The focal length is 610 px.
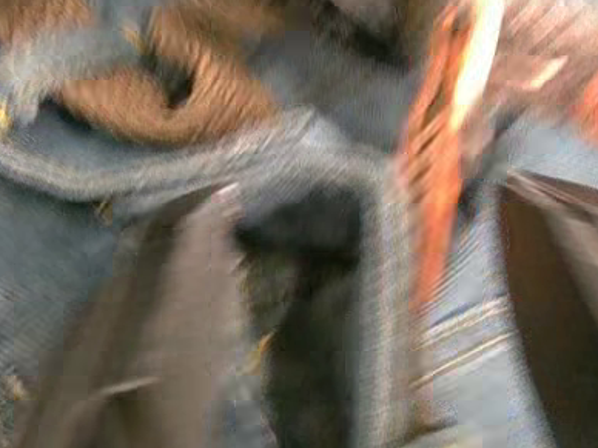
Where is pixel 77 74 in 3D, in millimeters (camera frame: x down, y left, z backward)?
(-33, 49, -132)

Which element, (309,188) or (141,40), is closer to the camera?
(309,188)

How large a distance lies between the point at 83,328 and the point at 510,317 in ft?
0.193

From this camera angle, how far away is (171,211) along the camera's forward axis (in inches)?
3.49

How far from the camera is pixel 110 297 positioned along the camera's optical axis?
0.239 feet

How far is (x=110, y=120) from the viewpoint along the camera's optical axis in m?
0.128

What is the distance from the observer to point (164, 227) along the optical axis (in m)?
0.083

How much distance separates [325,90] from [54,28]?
65 millimetres

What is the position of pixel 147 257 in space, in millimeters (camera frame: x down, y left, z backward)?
(4, 19, -76)

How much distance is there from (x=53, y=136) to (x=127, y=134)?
0.016 meters

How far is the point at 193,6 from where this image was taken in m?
0.149

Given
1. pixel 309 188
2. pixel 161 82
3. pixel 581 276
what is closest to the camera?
pixel 581 276

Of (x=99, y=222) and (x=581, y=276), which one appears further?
(x=99, y=222)

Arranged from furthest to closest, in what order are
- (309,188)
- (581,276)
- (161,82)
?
1. (161,82)
2. (309,188)
3. (581,276)

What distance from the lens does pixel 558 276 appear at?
7.2 centimetres

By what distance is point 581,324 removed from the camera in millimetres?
68

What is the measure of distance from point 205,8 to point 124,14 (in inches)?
0.79

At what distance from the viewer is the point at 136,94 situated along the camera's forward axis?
133mm

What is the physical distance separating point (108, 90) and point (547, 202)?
0.313 feet

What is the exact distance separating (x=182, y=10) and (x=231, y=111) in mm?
35

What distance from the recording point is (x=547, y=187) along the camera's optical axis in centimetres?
8.5

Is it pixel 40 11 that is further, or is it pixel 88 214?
pixel 40 11

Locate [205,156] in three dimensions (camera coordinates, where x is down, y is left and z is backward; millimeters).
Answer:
(-13, 18, -119)
